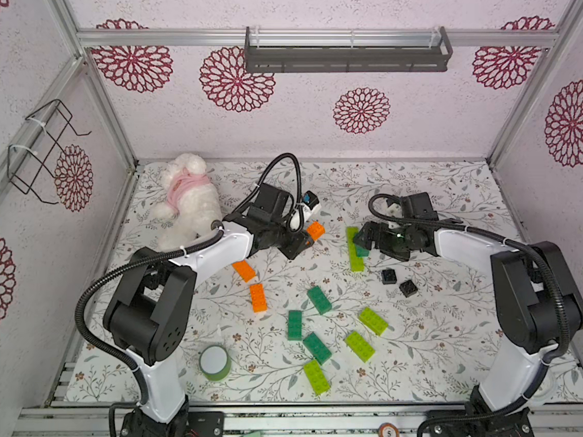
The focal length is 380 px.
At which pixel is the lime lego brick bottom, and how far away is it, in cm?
(316, 377), 80.8 cm
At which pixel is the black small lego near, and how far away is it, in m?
(408, 288), 0.941 m
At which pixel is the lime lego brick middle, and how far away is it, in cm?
(370, 319), 89.1 cm
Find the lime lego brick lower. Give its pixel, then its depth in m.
(361, 347), 0.846 m
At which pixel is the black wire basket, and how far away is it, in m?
(22, 165), 0.736 m
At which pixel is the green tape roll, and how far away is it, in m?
(214, 360), 0.804 m
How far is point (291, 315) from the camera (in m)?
0.895
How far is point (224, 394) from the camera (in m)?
0.807
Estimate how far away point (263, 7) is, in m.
0.905
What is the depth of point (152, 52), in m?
0.992
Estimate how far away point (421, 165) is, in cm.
123.8
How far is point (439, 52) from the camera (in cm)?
94.3
